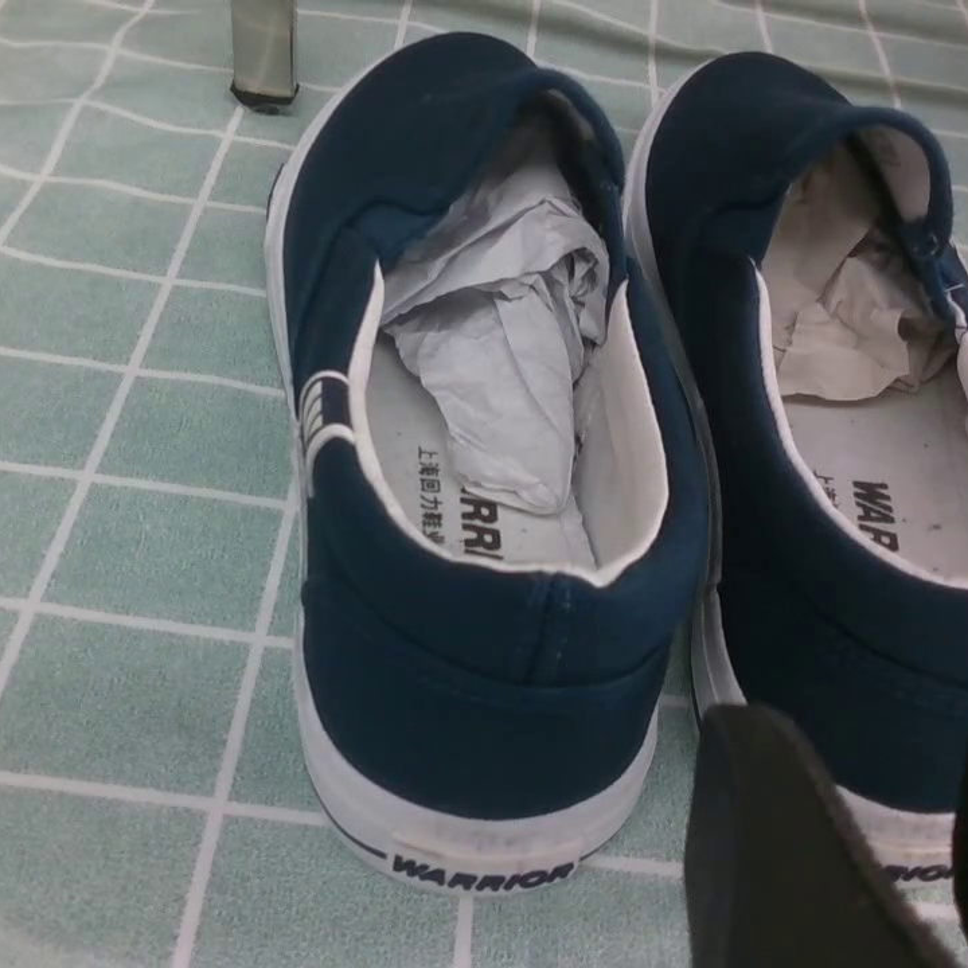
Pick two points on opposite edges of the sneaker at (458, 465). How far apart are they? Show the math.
Actual span ≈ 7.3 cm
Edges: (299, 476), (698, 449)
Apparent span = √((698 − 299)² + (476 − 449)²) = 400 px
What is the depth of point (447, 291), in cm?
27.8
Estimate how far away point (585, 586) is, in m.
0.187
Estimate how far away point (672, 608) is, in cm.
20.0
